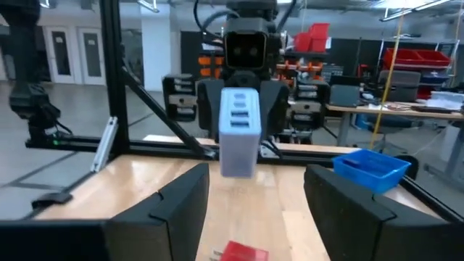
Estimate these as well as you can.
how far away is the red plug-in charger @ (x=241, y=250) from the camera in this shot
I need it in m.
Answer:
0.307
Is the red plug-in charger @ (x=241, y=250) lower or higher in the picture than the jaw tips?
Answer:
lower
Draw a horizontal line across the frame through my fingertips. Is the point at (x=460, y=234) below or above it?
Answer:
below
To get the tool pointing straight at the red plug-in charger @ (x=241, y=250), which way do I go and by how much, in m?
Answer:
left 0.000, down 0.198
